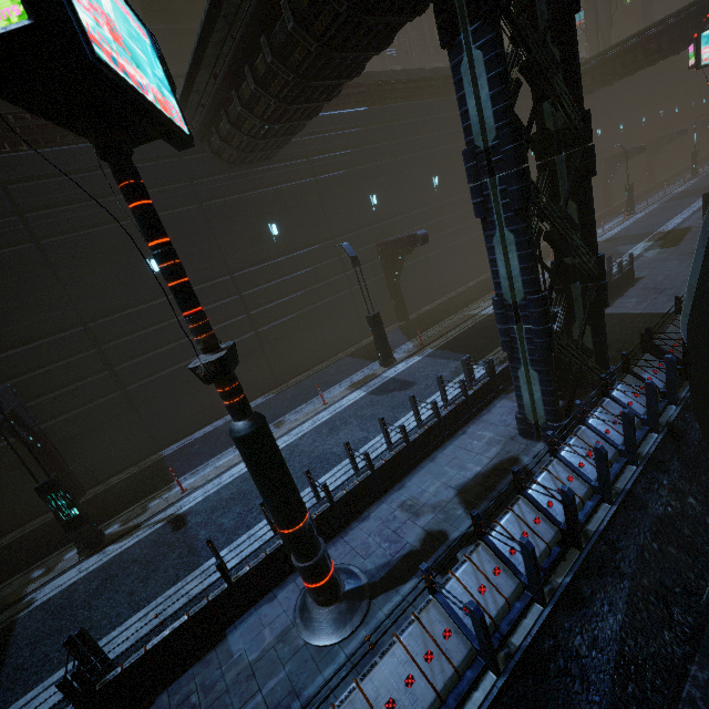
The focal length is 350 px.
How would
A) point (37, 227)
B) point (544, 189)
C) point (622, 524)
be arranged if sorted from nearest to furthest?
point (622, 524) < point (544, 189) < point (37, 227)

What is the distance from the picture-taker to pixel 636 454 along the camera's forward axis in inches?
273

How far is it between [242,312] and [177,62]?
64.7 feet

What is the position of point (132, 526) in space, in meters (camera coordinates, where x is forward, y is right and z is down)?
(10.70, -6.71, 5.20)

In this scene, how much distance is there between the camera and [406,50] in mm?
34875

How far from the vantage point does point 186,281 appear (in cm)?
455

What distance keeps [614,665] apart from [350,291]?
17.5m

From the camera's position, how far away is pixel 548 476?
6.64 meters

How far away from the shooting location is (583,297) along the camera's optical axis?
8.77m

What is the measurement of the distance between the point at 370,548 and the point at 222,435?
9573 millimetres

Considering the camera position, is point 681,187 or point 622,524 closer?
point 622,524

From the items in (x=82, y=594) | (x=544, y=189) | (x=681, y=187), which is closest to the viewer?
(x=544, y=189)

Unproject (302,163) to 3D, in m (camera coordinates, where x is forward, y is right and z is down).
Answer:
(17.80, -2.59, -9.59)

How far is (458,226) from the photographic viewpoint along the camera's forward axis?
2470cm

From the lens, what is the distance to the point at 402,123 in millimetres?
21094

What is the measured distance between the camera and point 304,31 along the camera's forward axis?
8.25 m

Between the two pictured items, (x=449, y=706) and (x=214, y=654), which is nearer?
(x=449, y=706)

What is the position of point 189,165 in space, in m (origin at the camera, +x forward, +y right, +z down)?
(14.98, -6.95, -7.98)

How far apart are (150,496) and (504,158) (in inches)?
549

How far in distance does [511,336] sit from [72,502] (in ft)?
40.8

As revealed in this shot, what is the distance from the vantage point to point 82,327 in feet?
44.3

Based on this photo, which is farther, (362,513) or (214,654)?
(362,513)

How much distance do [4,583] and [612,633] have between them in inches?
587
